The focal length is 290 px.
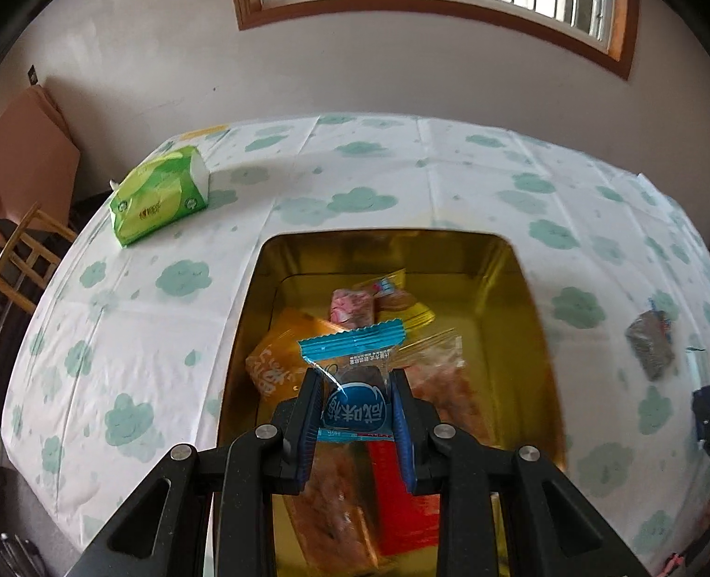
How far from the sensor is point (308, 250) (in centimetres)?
20.3

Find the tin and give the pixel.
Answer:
(528, 314)

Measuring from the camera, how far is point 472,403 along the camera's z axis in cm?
13.7

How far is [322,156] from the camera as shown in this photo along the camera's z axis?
352 mm

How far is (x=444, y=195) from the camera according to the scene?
0.29 m

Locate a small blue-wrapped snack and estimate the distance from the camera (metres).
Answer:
[354,384], 0.103 metres

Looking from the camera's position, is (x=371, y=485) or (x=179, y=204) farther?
(x=179, y=204)

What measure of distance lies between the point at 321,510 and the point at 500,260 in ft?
0.66

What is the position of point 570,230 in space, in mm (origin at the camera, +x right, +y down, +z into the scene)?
(246, -70, 257)

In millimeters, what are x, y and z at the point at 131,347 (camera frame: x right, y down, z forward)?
(-207, 51, 202)

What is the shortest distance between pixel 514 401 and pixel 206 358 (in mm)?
226

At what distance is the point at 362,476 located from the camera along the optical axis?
0.14 m

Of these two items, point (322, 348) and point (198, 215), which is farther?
point (198, 215)

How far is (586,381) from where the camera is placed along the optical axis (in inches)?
6.42

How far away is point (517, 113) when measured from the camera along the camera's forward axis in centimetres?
83.7

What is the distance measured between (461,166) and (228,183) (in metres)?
0.30

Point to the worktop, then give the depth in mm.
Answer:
[139, 286], 244 mm

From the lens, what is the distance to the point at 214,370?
0.19 meters

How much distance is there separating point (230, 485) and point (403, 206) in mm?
274

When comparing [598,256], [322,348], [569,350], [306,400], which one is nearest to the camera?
[306,400]
